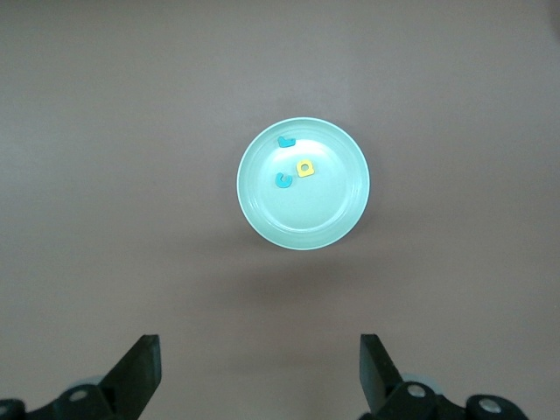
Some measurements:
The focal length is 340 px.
Tool tip moves 80 centimetres along its heading. Still short of the green plate @ (303, 219) afterwards? -> No.
How much do I need to move up or down, in my own frame, to center the gripper on the green plate @ (303, 219)? -> 2.1 centimetres up.
Which direction, left or right, aligns the end effector with the green plate @ (303, 219)? -> Right.
